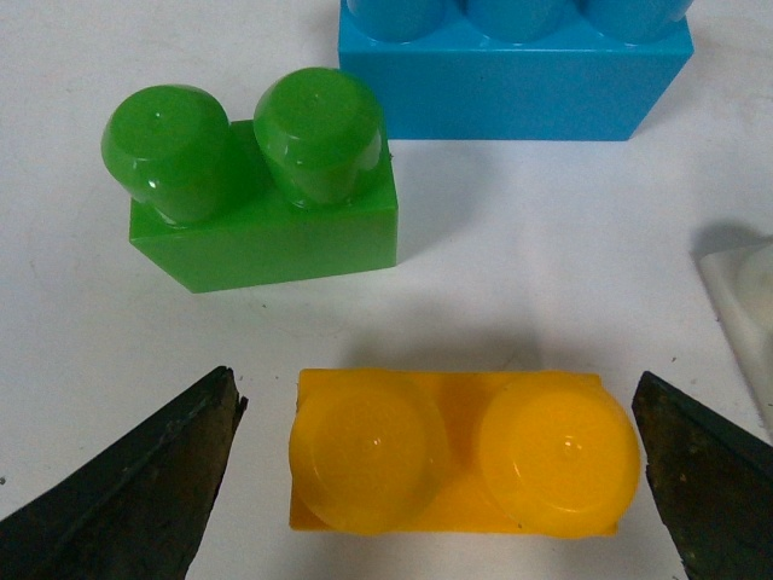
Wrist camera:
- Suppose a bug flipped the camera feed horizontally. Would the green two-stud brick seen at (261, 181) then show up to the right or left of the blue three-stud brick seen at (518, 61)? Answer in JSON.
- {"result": "right"}
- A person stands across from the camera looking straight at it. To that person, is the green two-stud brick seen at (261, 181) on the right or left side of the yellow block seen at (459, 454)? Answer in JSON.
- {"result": "right"}
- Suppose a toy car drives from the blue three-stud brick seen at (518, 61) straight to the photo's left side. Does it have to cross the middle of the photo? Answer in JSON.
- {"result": "yes"}
